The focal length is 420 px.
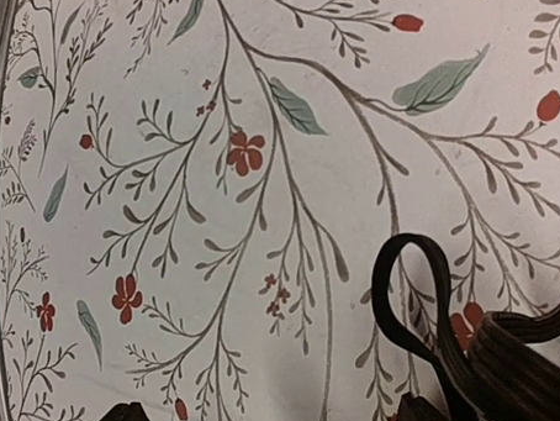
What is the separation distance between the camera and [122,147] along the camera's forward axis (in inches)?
6.59

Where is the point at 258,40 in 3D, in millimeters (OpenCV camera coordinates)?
(-7, -61, 142)

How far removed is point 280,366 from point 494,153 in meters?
0.085

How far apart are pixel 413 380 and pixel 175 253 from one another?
3.52 inches

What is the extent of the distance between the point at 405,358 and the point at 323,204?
4.9 centimetres

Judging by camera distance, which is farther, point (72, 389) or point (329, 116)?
point (72, 389)

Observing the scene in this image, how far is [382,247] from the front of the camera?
111 millimetres

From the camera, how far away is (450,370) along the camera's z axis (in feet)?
0.296

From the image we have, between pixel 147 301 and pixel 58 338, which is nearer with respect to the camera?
pixel 147 301

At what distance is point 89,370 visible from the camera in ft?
0.524

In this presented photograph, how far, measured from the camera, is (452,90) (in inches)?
4.24

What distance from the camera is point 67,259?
0.577 feet

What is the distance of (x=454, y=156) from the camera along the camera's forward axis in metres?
0.105

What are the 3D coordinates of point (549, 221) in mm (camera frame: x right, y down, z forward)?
(68, 3, 91)

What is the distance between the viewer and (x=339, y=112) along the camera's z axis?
0.404 feet

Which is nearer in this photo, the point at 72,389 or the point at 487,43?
the point at 487,43

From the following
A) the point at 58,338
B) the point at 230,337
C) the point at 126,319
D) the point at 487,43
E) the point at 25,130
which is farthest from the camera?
the point at 25,130

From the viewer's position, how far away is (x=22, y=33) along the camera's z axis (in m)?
0.246

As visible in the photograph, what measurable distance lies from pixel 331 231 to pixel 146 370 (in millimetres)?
88

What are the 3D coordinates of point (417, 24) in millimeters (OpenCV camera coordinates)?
(42, -56, 115)

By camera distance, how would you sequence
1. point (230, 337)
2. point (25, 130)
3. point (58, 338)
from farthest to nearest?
point (25, 130) → point (58, 338) → point (230, 337)

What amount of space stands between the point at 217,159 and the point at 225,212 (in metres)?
0.019

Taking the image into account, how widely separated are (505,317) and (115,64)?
186mm
